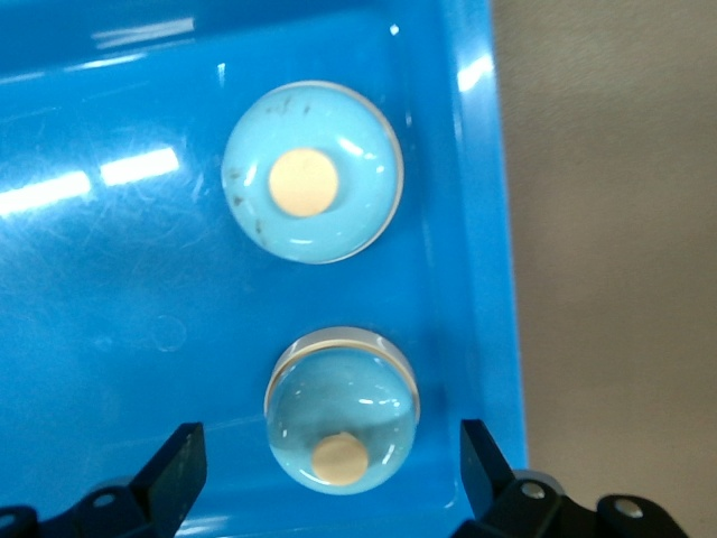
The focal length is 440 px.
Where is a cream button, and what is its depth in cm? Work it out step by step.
Pixel: (303, 176)
Opposite edges: (269, 182), (338, 182)
Span in the image = 338 - 269 = 69 px
True span ≈ 2.0 cm
Depth = focal length × true span / span in the image = 440 × 2.0 / 69 = 12.8 cm
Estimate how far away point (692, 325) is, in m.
0.183
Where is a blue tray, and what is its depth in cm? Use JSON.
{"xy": [148, 319], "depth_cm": 18.1}
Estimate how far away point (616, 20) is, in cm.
15.5
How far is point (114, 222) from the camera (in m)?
0.171
